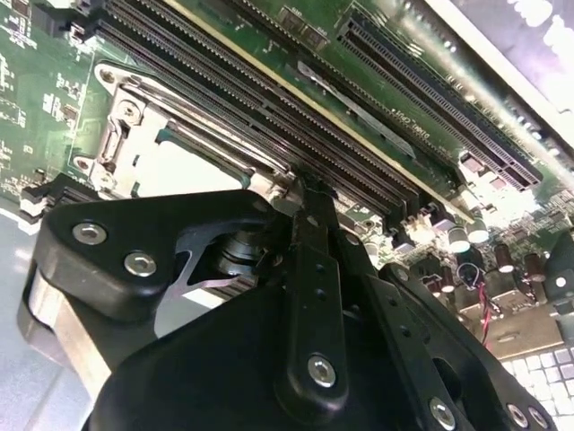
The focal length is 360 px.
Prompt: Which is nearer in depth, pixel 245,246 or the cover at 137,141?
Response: Pixel 245,246

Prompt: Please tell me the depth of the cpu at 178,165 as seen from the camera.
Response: 150 mm

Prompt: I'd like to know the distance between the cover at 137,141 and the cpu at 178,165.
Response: 19 mm

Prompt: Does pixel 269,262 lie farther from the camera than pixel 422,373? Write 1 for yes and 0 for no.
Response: 1

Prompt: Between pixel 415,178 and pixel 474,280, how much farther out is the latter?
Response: 35 mm

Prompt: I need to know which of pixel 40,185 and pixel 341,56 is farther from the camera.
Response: Pixel 40,185

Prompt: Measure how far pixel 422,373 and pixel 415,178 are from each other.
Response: 70 mm

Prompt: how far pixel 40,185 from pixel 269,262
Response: 133 mm

